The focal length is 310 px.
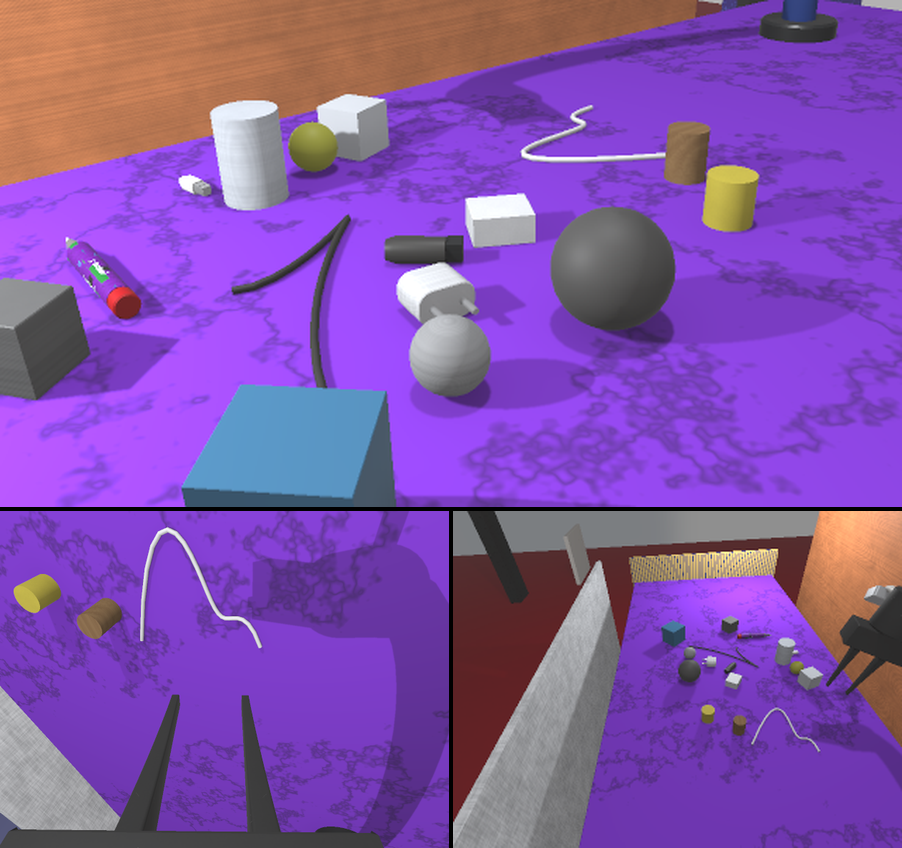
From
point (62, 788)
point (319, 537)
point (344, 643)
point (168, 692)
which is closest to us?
point (319, 537)

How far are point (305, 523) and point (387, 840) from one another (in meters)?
0.490

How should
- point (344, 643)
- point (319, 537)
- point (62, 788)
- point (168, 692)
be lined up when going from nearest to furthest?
point (319, 537), point (344, 643), point (168, 692), point (62, 788)

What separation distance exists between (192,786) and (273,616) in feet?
1.292

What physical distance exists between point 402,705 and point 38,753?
0.806 m

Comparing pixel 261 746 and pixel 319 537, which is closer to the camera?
pixel 319 537

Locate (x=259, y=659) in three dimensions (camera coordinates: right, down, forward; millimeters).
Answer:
(39, -22, 348)

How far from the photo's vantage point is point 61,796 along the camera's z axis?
2.716 feet

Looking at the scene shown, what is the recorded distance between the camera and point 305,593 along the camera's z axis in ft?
0.936

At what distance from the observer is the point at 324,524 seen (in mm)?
246

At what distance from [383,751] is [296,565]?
0.818 ft

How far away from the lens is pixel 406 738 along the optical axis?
35.4cm

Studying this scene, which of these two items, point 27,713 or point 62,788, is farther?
point 62,788

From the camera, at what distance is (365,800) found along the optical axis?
447 mm

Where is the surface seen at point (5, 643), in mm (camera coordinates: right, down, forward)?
(-337, -55, 481)

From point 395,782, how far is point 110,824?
0.863m

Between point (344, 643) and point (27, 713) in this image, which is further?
point (27, 713)

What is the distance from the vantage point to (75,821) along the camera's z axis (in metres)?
0.857

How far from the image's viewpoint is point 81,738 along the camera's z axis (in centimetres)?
59.8

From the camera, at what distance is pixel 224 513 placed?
0.264 m

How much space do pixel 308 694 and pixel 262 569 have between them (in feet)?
0.498

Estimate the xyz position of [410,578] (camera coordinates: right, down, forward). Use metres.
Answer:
(0.149, -0.081, 0.251)

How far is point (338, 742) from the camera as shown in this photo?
39.1 cm
